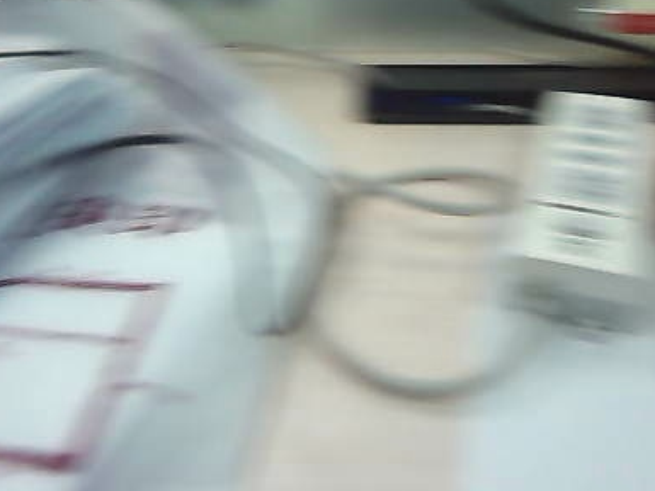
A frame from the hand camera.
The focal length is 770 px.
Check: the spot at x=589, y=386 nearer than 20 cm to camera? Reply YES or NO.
NO
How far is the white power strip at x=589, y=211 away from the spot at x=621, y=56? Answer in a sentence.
The distance is about 27.3 cm.
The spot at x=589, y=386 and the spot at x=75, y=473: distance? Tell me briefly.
Best guess: 20.0 cm.
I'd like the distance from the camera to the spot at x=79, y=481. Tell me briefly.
Somewhere near 25.5 cm.
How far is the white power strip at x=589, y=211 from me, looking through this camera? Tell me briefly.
Roughly 36.4 cm.
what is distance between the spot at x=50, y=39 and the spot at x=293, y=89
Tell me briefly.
20.3 cm or so.
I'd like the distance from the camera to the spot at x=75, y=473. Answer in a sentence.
That's 25.6 cm.
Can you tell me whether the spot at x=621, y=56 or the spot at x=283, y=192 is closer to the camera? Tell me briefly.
The spot at x=283, y=192, it seems.
